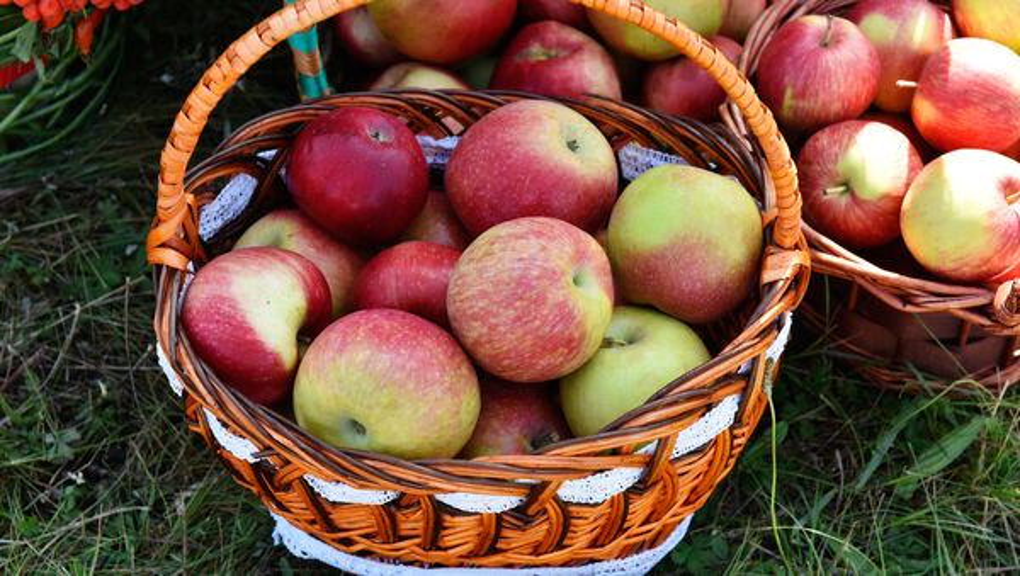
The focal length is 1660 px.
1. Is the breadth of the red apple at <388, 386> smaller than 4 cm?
Nope
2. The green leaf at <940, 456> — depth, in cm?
81.9 cm
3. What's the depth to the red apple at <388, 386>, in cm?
66.1 cm
